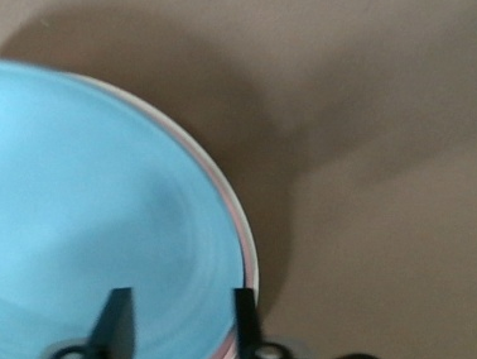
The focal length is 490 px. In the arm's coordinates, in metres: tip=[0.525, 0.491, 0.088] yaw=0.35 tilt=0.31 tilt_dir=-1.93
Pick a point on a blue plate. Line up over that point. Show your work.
Blue plate: pixel (10, 221)
Going straight down, the gripper lands at: (215, 227)
Offset right in the image ≈ -0.101 m
Offset up in the image ≈ -0.008 m
Image right, in the arm's axes = (cos(yaw), sin(yaw)) = (cos(0.35), sin(0.35)) = (0.939, 0.343)
Image up, in the arm's axes = (-sin(yaw), cos(yaw)) = (-0.343, 0.939)
Move = offset right · image right + offset up · image up = -0.101 · (0.939, 0.343) + (-0.008) · (-0.343, 0.939) = (-0.092, -0.042) m
New position = tip + move = (0.525, 0.491) + (-0.092, -0.042) = (0.433, 0.449) m
Distance to move = √((-0.092)² + (-0.042)²) = 0.101 m
Lined up to begin with (within 0.02 m)? 0.101 ≥ 0.02, so no
